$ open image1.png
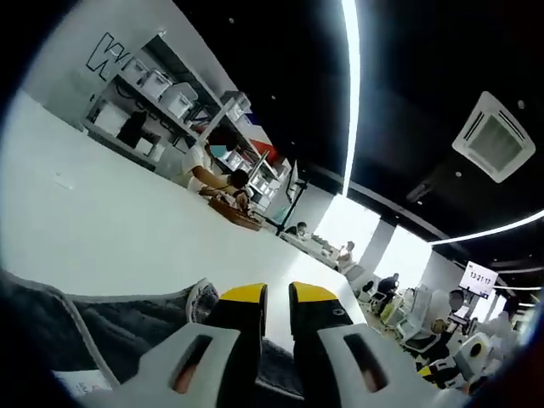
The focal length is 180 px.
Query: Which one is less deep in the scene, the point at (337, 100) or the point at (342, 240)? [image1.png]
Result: The point at (337, 100).
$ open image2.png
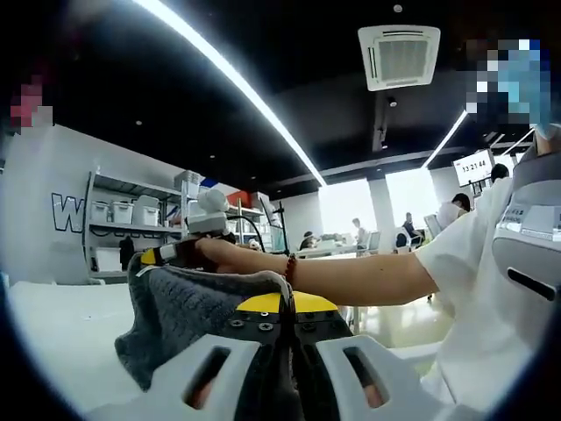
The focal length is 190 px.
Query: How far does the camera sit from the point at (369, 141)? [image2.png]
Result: 12.6 ft.
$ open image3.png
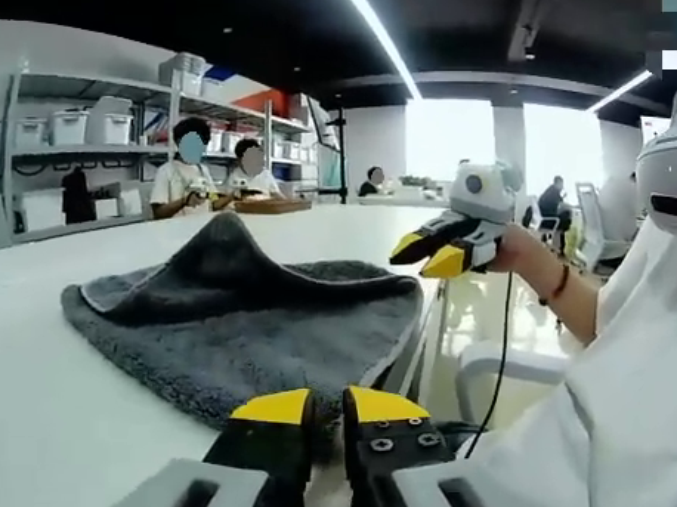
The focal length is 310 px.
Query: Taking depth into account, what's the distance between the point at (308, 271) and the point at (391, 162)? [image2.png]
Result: 19.3 ft.
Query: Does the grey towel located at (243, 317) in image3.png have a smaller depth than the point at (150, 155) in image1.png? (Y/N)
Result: Y.
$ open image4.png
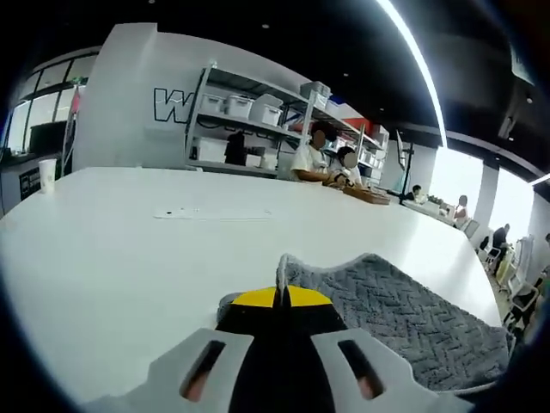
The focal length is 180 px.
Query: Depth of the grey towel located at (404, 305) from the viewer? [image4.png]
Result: 0.5 ft.
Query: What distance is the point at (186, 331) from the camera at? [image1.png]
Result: 0.2 ft.
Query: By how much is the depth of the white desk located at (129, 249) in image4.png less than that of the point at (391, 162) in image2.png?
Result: 15.4 ft.
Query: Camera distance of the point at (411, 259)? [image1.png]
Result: 14.4 ft.
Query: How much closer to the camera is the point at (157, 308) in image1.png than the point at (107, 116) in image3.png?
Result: 5.1 ft.
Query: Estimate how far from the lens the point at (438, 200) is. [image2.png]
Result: 15.0 ft.
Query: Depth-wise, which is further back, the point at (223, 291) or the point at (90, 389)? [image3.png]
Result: The point at (223, 291).
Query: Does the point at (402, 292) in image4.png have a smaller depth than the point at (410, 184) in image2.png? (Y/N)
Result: Y.
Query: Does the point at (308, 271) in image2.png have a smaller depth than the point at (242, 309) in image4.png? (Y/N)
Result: N.
